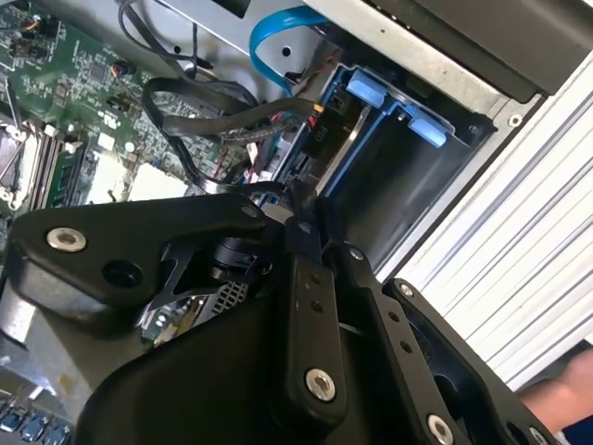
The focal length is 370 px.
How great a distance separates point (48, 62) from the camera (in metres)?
0.299

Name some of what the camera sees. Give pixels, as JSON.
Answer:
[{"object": "blue flat cable", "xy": [277, 19]}]

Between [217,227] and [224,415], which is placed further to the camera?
[217,227]

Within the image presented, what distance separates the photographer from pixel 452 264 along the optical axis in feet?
1.184

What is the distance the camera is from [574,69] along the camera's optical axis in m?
0.131

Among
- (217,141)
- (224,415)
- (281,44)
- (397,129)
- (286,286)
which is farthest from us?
(217,141)

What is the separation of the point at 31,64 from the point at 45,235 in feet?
1.034

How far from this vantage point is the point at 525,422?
80 mm

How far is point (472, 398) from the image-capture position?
3.42 inches

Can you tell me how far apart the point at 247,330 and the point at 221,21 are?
181 mm

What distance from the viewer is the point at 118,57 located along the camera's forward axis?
0.951ft

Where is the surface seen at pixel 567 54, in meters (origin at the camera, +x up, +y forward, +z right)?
(0.060, 0.130, 0.098)

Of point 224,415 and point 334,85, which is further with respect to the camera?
point 334,85

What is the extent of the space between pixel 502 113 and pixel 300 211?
87mm

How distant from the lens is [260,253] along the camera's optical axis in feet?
0.373

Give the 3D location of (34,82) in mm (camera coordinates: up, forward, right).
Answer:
(117, 307, -220)

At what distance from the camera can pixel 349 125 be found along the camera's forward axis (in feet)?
0.549

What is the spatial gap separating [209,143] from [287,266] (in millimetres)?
238
